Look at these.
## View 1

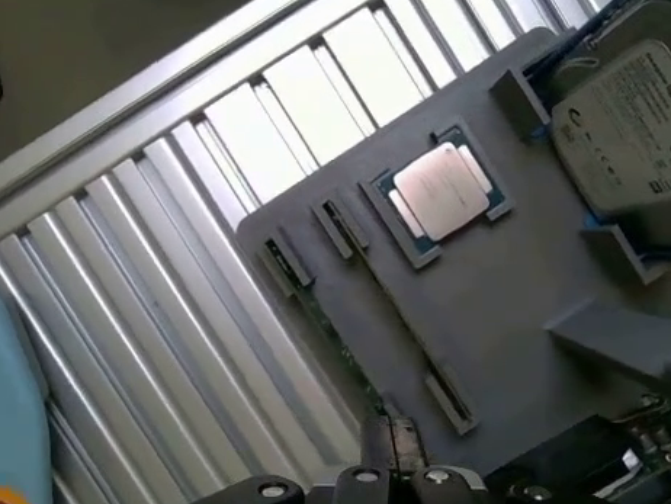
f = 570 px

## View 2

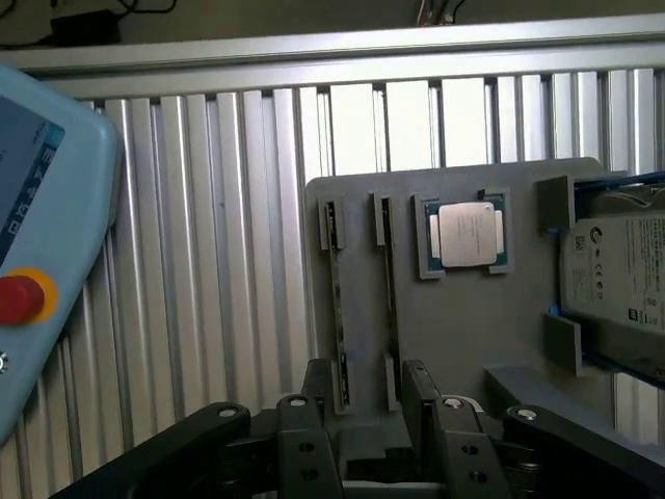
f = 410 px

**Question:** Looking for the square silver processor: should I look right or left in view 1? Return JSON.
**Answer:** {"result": "right"}

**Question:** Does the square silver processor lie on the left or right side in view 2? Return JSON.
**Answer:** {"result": "right"}

